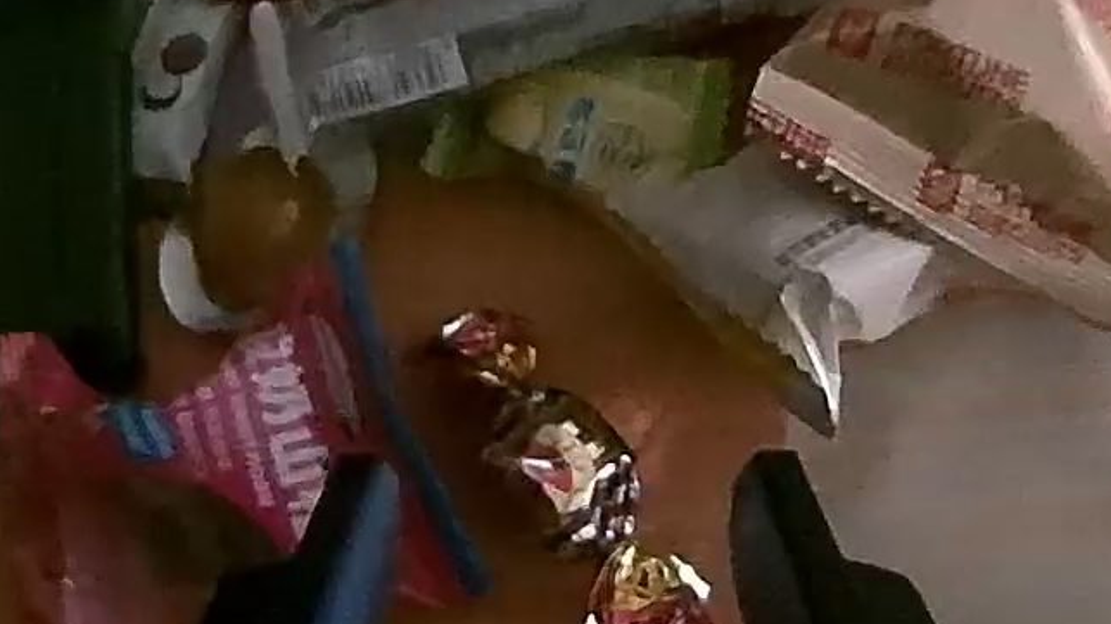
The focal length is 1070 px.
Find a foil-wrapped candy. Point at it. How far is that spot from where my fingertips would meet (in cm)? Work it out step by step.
Where the fingertips would meet: at (574, 489), depth ≈ 12.9 cm
Foil-wrapped candy: at (553, 443), depth ≈ 14.7 cm
Ahead = object depth - fingertip depth = 14.7 - 12.9 = 1.8 cm
Right of the fingertips ≈ -0.3 cm
Down from the fingertips ≈ -0.2 cm
Total distance = √(ahead² + right² + down²) = √(1.8² + (-0.3)² + (-0.2)²) = 1.8 cm
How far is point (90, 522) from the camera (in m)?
0.15
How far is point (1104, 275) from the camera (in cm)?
13.8
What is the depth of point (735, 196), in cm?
14.4
